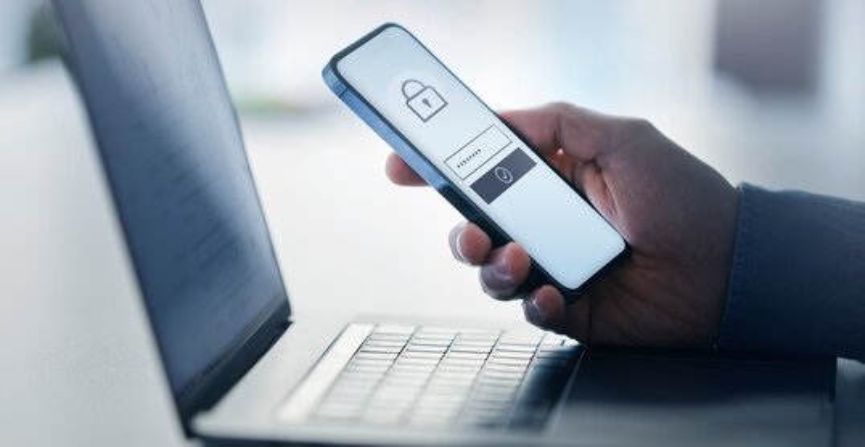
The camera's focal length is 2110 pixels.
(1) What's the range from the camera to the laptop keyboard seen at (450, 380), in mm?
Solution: roughly 811 mm
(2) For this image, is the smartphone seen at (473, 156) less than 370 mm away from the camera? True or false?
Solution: false
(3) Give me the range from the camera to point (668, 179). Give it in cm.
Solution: roughly 91.6 cm
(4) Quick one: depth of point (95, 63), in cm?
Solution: roughly 75.8 cm
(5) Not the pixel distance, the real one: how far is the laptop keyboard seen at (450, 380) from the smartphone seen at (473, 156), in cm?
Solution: roughly 13.5 cm
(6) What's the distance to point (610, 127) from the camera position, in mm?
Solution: roughly 945 mm
